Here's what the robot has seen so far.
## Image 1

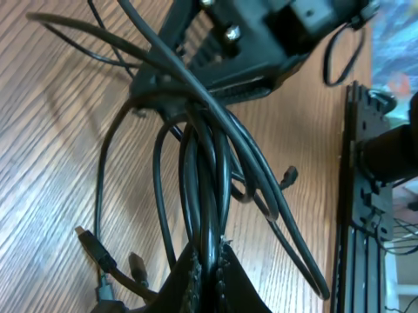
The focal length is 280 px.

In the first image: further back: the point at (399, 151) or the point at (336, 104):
The point at (336, 104).
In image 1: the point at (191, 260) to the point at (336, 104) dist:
17.1 inches.
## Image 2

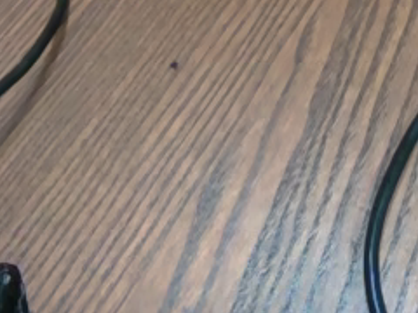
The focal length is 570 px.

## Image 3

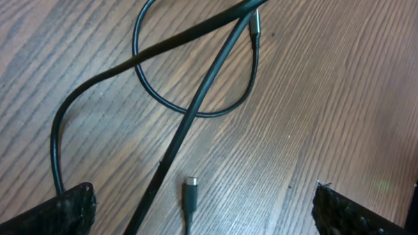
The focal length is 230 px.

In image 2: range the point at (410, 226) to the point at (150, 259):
3.4 inches.
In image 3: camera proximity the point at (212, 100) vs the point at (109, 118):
The point at (109, 118).
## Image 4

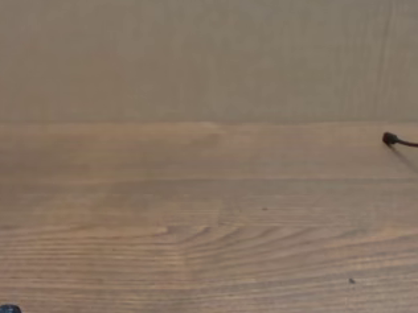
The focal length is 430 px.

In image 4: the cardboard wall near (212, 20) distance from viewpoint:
22.6 inches.
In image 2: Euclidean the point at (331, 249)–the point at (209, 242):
1.6 inches.
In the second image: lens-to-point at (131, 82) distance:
9.2 inches.
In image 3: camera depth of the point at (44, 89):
6.9 inches.
